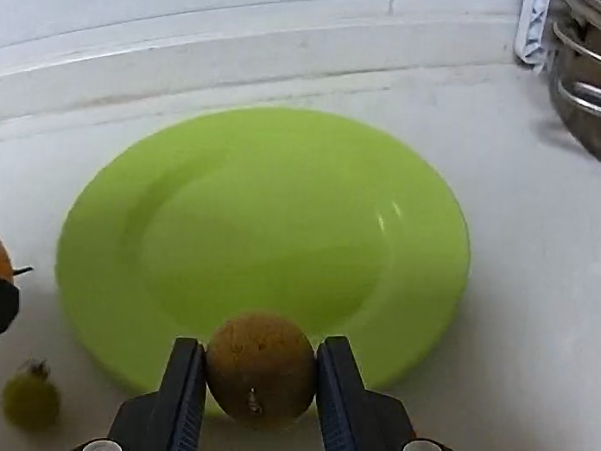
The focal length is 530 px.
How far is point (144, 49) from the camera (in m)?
0.391
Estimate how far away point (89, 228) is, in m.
0.286
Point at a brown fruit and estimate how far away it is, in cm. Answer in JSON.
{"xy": [259, 372], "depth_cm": 10.7}
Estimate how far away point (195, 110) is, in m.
0.404
